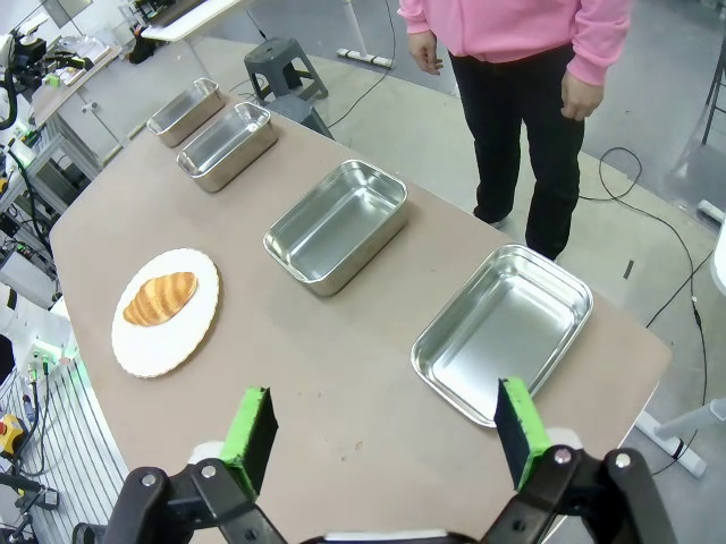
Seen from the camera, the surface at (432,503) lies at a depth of 38 cm.
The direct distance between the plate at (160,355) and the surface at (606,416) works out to 59 cm.
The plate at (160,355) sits 55 cm from the camera.
